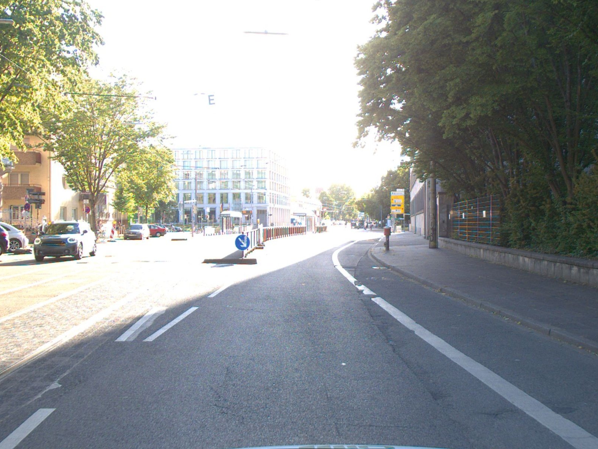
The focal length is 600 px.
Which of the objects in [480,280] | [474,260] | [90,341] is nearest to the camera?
[90,341]

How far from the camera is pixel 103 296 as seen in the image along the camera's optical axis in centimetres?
1256

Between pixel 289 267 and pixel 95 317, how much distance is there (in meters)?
12.0

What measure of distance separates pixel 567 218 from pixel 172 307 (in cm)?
1223

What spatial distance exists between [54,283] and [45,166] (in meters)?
40.8

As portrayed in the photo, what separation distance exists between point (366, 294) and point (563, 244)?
723cm

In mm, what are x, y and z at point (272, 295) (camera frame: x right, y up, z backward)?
(-578, -1463, -13162)

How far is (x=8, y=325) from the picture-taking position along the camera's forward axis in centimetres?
917

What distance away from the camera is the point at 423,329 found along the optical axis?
9.13 metres

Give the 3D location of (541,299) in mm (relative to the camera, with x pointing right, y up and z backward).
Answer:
(4809, -1428, -11879)

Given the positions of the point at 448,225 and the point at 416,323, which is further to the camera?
the point at 448,225

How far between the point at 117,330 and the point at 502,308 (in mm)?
6670

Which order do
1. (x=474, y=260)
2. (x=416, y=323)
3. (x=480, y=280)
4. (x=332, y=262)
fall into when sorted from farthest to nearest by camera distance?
(x=332, y=262) > (x=474, y=260) > (x=480, y=280) > (x=416, y=323)

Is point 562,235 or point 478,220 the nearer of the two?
point 562,235

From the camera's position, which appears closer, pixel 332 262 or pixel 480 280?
pixel 480 280

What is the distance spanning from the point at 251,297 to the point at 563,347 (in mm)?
6578

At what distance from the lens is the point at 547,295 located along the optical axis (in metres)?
12.3

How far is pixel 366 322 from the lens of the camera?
32.4 ft

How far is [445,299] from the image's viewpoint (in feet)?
42.7

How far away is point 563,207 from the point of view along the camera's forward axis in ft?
57.7

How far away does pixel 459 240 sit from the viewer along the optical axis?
2952 cm

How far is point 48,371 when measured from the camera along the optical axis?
6311mm

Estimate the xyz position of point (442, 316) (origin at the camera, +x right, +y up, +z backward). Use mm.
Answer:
(2495, -1522, -10411)
